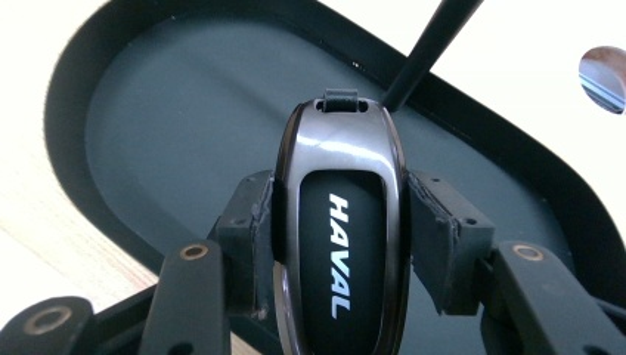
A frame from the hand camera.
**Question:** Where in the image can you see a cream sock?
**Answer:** not found

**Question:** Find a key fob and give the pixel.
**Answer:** (340, 244)

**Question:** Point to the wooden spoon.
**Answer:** not in frame

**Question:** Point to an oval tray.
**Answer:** (183, 117)

